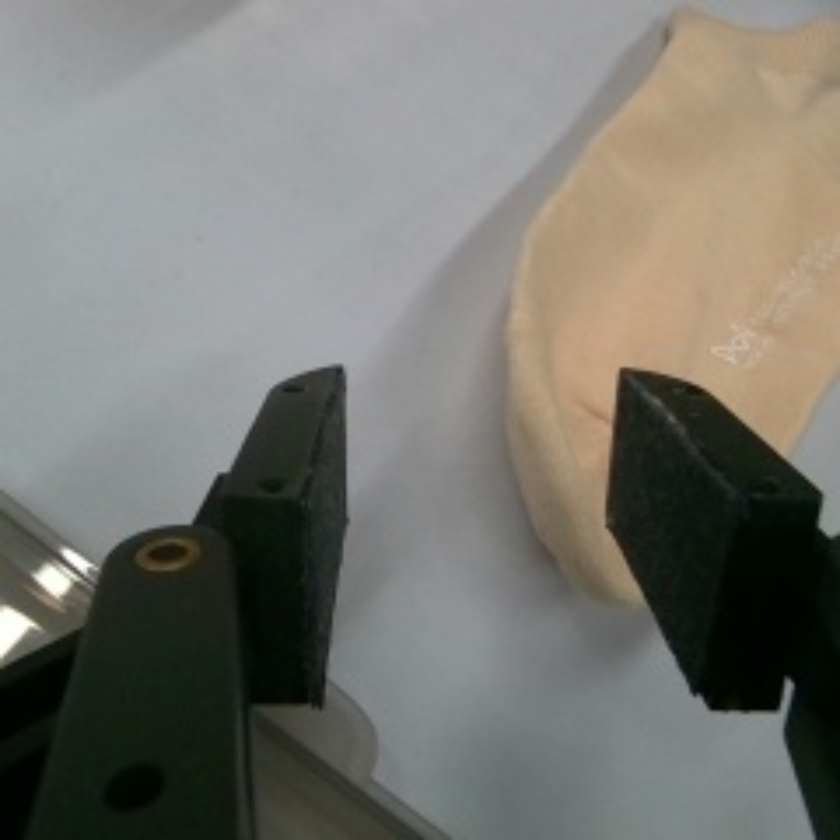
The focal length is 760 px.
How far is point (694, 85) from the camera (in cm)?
19.3
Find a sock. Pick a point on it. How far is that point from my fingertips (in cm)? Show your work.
Where the fingertips would meet: at (475, 463), depth ≈ 11.2 cm
Sock: at (747, 201), depth ≈ 18.7 cm
Ahead = object depth − fingertip depth = 18.7 − 11.2 = 7.5 cm
Right of the fingertips ≈ 7.5 cm
Down from the fingertips ≈ -6.0 cm
Straight-line distance = √(ahead² + right² + down²) = √(7.5² + 7.5² + (-6.0)²) = 12.2 cm
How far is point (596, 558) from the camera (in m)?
0.132
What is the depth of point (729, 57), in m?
0.202
